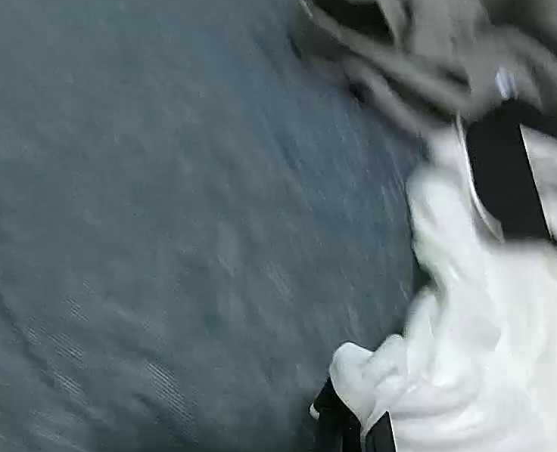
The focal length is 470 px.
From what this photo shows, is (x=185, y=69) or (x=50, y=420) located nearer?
(x=50, y=420)

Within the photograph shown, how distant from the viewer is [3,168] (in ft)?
0.68

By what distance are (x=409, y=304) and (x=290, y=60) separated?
18.6 cm

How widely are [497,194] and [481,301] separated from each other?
0.238 ft

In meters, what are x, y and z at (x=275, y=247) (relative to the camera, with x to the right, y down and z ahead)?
(-0.002, 0.010, 0.219)

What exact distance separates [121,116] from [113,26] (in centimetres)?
9.5

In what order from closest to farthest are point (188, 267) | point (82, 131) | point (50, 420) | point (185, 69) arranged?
1. point (50, 420)
2. point (188, 267)
3. point (82, 131)
4. point (185, 69)

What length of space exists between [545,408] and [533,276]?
0.08m

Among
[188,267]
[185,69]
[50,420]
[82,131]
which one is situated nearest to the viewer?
[50,420]

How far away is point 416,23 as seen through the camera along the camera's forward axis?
0.30 m

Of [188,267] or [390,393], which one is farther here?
[188,267]

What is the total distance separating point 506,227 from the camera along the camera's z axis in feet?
0.81

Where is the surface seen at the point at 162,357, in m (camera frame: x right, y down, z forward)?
(-0.047, 0.051, 0.176)

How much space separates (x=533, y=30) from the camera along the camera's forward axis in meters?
0.33

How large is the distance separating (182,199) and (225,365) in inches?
3.28

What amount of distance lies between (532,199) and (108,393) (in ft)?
0.84

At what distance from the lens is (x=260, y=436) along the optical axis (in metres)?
0.17

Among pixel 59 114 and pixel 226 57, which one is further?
pixel 226 57

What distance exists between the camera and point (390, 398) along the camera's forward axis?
16.8 centimetres

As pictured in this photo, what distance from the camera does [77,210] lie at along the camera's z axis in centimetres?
20.4

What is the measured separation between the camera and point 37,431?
0.15 meters

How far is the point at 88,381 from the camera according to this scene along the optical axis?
163 millimetres

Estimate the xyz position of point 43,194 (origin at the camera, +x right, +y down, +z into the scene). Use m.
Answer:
(-0.114, -0.018, 0.204)
